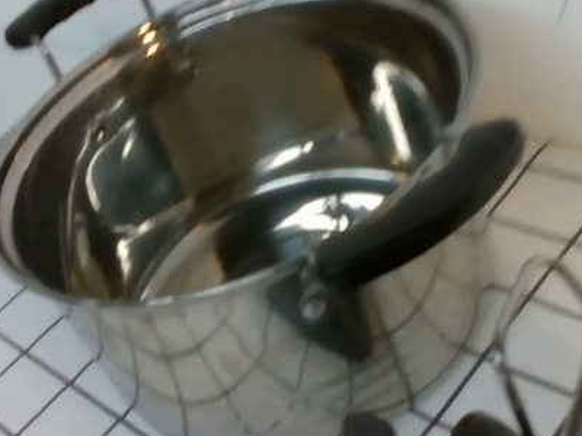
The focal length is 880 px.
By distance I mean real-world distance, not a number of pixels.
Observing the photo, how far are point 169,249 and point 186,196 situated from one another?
0.034m

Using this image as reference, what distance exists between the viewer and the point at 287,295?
33.6cm

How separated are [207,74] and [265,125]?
4.7cm

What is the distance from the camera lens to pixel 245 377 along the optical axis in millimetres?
373

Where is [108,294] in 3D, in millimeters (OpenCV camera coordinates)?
(-101, 42, 487)

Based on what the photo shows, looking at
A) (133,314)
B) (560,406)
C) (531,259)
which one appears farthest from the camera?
(531,259)

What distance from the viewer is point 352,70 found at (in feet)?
1.642

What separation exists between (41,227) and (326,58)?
7.31 inches

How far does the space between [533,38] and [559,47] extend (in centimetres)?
1.6

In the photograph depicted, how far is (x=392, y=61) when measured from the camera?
1.569 feet

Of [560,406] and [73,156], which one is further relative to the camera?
[73,156]

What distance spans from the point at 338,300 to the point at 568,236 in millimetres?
178

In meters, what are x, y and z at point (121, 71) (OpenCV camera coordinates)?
(-0.095, -0.082, 0.497)

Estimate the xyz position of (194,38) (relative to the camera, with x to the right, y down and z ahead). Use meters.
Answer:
(-0.056, -0.103, 0.510)

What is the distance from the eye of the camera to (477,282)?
0.427 m

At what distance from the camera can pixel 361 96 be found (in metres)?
0.506

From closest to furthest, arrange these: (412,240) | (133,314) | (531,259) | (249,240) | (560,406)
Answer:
(412,240)
(133,314)
(560,406)
(531,259)
(249,240)

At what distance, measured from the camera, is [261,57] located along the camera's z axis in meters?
0.516

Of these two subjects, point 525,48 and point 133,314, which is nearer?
point 133,314

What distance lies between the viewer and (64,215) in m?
0.465

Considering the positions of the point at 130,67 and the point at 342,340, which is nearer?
the point at 342,340

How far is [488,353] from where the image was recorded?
43.1 centimetres

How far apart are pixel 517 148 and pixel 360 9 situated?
0.676ft
